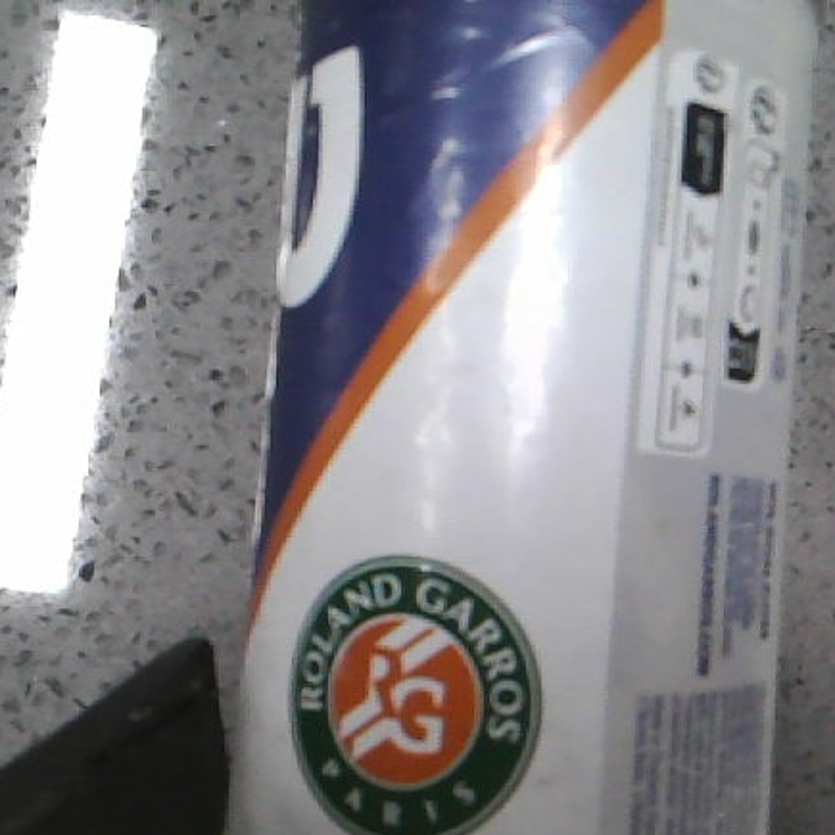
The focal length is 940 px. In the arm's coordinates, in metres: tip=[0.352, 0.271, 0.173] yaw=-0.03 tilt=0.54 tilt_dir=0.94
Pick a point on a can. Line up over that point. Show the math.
Can: at (507, 686)
Where the gripper would land: (544, 695)
Offset right in the image ≈ -0.014 m
Offset up in the image ≈ 0.008 m
Image right, in the arm's axes = (cos(yaw), sin(yaw)) = (cos(-0.03), sin(-0.03)) = (1.000, -0.030)
Image up, in the arm's axes = (-sin(yaw), cos(yaw)) = (0.030, 1.000)
Move = offset right · image right + offset up · image up = -0.014 · (1.000, -0.030) + 0.008 · (0.030, 1.000) = (-0.014, 0.008) m
Target = tip + move = (0.352, 0.271) + (-0.014, 0.008) = (0.338, 0.279) m
Distance to move = √((-0.014)² + 0.008²) = 0.016 m
Lined up before the move (within 0.02 m)? 0.016 < 0.02, so yes
